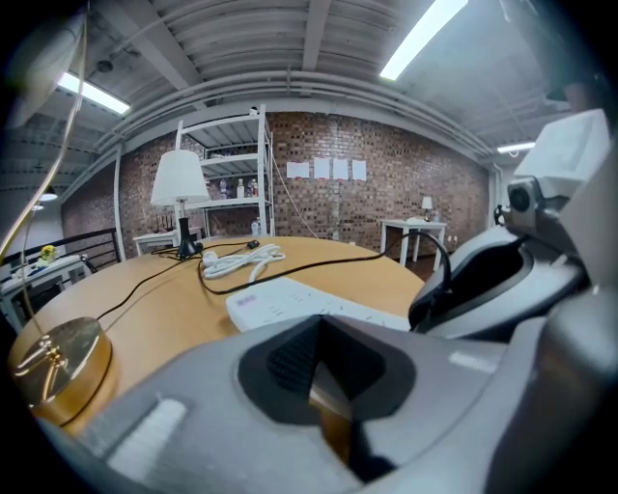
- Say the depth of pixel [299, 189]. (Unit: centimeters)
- 175.8 centimeters
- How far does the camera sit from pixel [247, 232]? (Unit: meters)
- 1.742 meters
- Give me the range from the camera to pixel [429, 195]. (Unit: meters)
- 2.052 meters
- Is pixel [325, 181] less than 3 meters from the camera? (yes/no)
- yes
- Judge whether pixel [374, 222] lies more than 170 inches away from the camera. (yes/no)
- no
